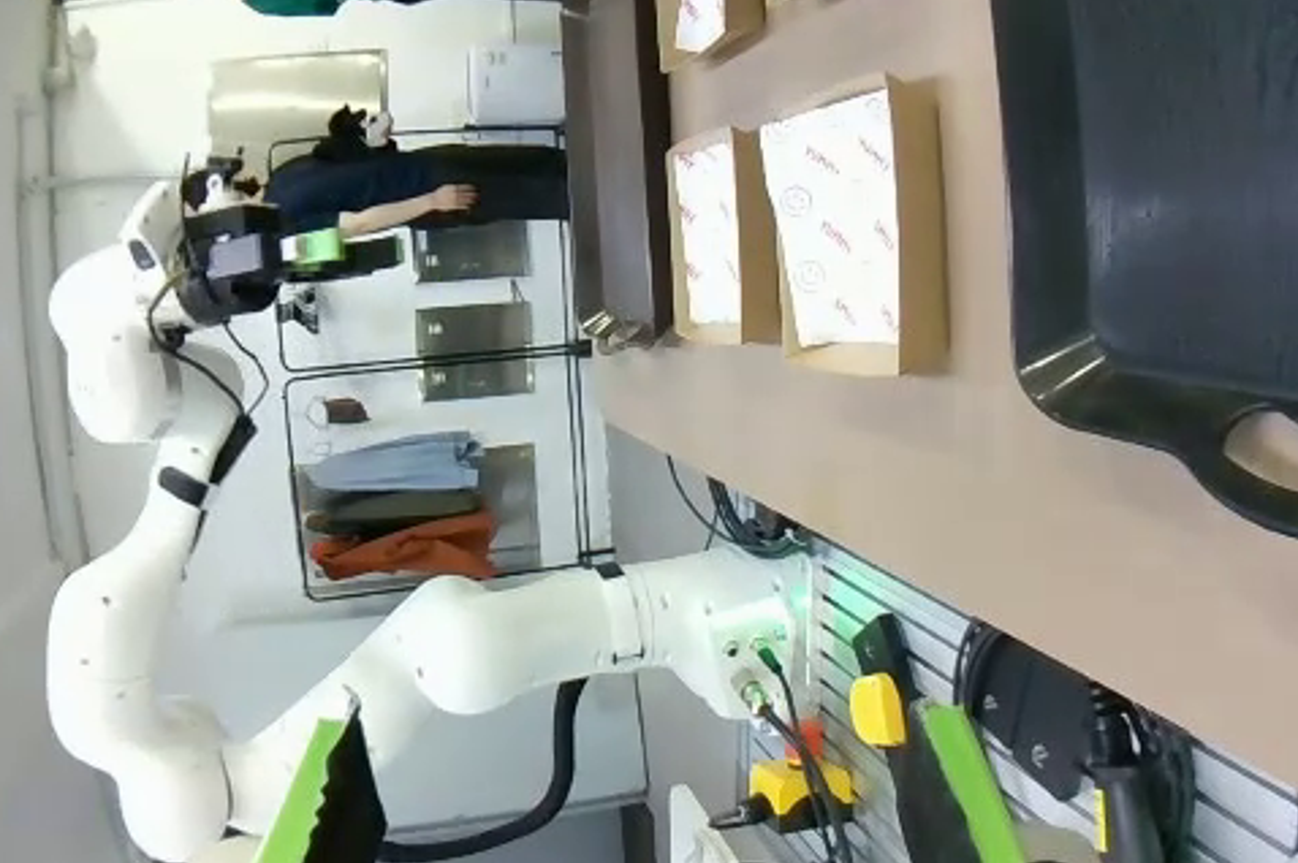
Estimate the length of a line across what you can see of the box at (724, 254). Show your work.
True size ≈ 14.8 cm
Edge pixels: (719, 131), (728, 343)
Size in the image = √((728 - 719)² + (343 - 131)²) = 212 px
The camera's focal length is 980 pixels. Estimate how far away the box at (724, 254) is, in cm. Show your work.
Distance = focal length × true size / size in the image = 980 × 14.8 / 212 = 68.4 cm
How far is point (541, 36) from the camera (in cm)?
405.3
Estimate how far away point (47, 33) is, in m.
3.58
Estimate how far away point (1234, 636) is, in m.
0.29
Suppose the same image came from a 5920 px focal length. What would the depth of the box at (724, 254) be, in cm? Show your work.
Distance = focal length × true size / size in the image = 5920 × 14.8 / 212 = 413.3 cm
